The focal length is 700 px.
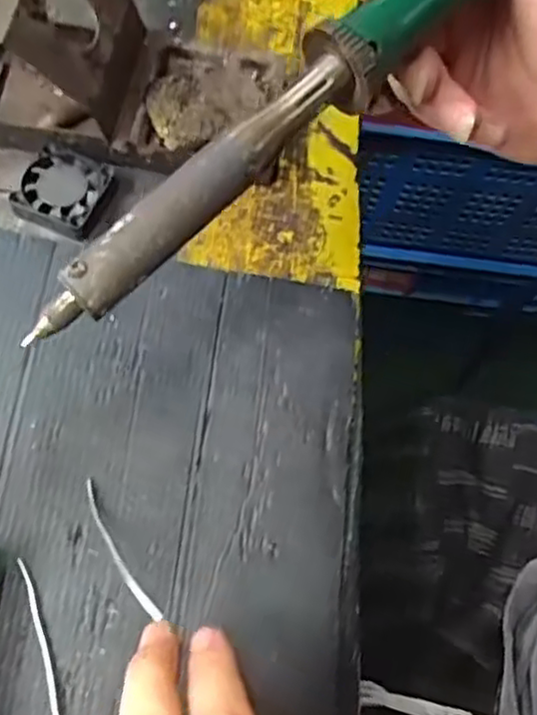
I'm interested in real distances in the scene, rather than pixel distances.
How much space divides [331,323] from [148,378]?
9.0 centimetres

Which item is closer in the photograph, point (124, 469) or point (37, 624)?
point (37, 624)

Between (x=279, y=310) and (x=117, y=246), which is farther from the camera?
(x=279, y=310)

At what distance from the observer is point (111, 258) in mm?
226

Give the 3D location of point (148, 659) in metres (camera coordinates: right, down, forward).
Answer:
(-0.039, 0.097, 0.217)

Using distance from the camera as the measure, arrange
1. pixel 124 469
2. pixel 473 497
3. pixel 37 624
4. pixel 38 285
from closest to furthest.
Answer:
pixel 37 624, pixel 124 469, pixel 38 285, pixel 473 497

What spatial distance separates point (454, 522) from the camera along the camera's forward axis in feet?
1.24

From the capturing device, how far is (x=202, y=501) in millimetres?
294

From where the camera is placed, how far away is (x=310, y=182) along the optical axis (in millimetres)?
370

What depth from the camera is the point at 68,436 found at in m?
0.30

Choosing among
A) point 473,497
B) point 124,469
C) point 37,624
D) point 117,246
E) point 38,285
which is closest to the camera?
point 117,246

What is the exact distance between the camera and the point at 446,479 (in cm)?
39.0

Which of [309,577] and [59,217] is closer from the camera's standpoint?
[309,577]

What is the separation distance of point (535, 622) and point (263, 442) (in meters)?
0.17

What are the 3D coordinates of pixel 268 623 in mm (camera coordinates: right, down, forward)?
(0, 108, 276)

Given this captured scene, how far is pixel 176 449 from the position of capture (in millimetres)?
299

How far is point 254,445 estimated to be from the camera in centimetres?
30.4

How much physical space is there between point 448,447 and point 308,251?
0.14 meters

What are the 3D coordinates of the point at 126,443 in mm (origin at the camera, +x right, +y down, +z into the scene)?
(-62, 37, 298)

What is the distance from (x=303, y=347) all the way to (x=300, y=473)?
0.194 ft

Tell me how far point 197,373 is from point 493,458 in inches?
7.40

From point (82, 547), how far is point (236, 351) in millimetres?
110

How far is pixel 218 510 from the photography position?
293mm
